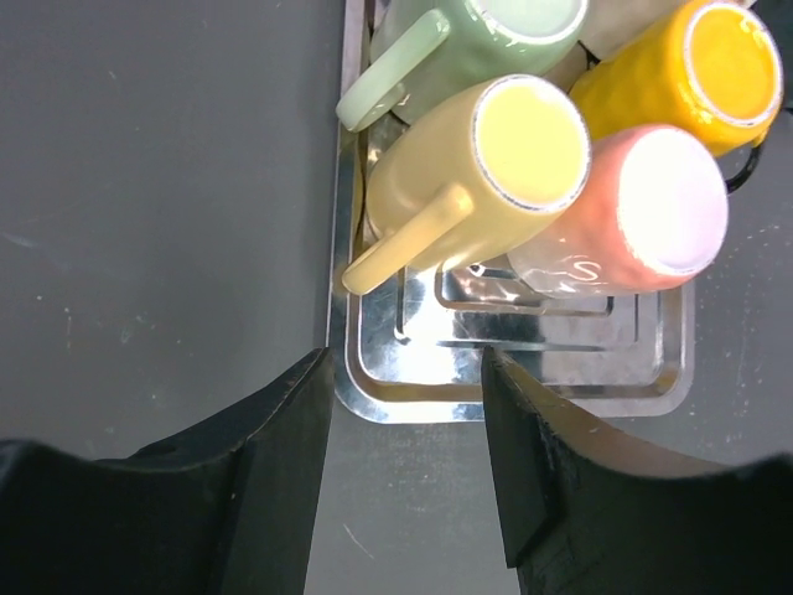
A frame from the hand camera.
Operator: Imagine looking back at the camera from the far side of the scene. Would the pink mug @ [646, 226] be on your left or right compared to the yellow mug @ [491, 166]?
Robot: Left.
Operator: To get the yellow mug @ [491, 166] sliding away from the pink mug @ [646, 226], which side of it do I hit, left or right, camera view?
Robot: Right.
